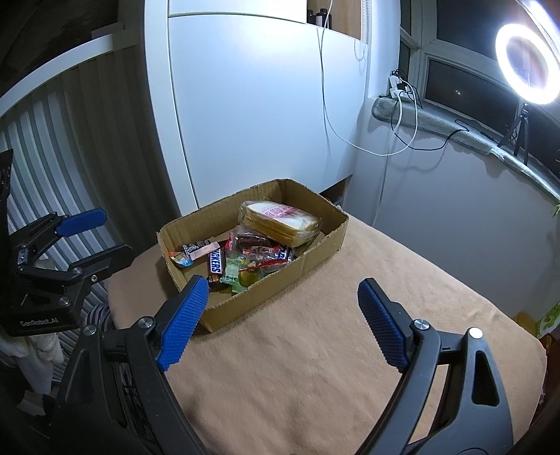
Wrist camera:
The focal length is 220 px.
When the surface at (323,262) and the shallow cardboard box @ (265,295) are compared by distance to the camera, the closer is the shallow cardboard box @ (265,295).
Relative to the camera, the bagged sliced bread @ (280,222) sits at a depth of 31 cm.
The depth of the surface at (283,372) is 20 cm.
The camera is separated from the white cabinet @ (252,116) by 39 cm.
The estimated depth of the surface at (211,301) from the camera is 27 cm.
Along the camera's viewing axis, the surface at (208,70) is 28 cm out.
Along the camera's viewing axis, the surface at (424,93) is 96 cm out.
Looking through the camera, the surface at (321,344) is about 23 cm away.
